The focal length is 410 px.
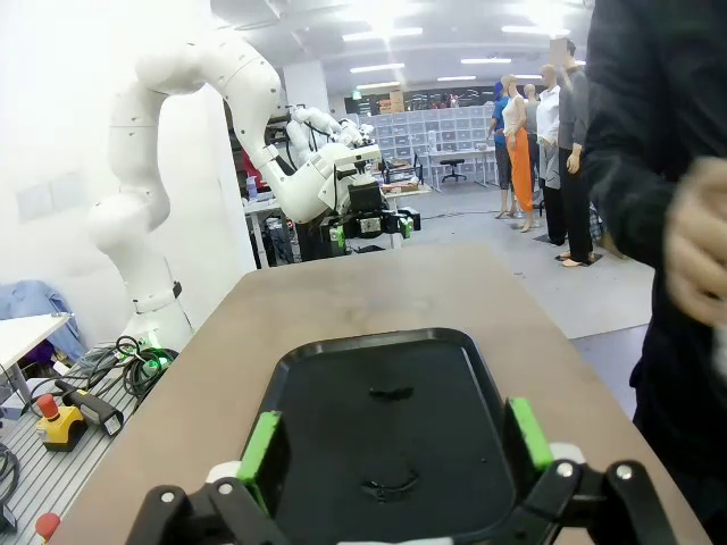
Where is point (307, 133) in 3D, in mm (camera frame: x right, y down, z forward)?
(-422, -1126, 2834)

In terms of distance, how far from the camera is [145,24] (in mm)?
1441

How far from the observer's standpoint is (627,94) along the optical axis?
34.9 cm

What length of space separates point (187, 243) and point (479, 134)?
4.979 metres

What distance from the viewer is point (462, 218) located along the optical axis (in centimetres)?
469.8

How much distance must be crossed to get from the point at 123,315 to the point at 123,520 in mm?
1987

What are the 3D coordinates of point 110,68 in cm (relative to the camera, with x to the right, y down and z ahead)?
(-122.8, -105.3, 149.9)

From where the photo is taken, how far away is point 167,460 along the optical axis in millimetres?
389

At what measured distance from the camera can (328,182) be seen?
686 millimetres

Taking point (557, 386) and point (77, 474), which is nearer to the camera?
point (557, 386)

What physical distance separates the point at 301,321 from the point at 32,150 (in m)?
2.091

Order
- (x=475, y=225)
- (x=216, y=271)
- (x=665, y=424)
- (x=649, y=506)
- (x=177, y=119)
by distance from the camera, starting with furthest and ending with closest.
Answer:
1. (x=475, y=225)
2. (x=216, y=271)
3. (x=177, y=119)
4. (x=665, y=424)
5. (x=649, y=506)

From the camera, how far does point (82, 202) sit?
172.2 centimetres

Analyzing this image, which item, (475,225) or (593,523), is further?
(475,225)

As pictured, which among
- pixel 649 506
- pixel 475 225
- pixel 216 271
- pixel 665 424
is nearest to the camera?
pixel 649 506

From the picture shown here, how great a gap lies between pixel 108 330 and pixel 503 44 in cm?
600.7

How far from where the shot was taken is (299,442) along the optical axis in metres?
0.401

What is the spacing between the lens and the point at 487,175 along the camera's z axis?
579.5 cm

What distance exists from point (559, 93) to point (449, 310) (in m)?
2.842

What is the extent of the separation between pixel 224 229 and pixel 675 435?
181.7 cm

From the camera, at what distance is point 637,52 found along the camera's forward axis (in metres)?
0.318

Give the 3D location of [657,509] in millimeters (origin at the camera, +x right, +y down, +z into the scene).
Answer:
(71, 54, 69)

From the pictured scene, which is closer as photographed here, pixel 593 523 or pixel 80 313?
pixel 593 523
